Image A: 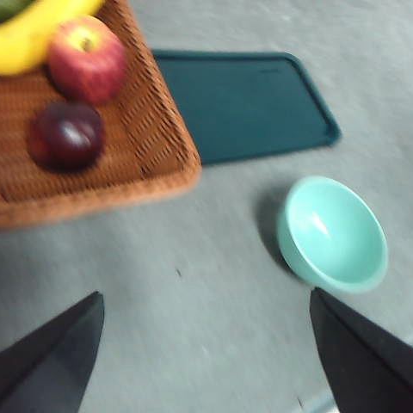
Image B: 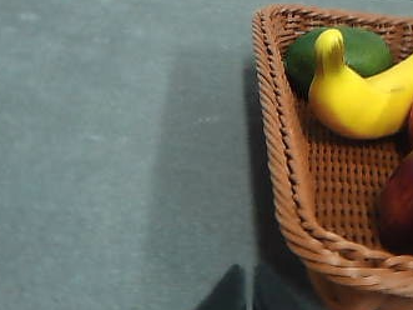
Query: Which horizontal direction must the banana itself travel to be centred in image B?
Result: left
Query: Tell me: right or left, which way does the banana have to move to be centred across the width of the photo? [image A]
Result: right
